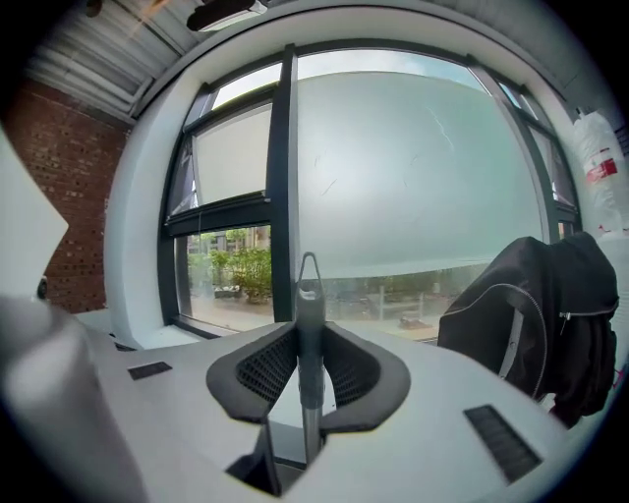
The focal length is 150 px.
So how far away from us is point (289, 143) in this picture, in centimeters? Around 55.7 cm.
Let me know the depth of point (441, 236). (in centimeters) Estimated at 51.6 cm.
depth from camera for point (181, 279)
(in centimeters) Its depth is about 85.0 cm.
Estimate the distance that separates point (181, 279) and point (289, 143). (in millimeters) Roughly 1125 mm.
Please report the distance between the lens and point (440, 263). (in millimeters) Around 515 mm.
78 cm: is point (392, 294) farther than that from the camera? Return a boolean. False
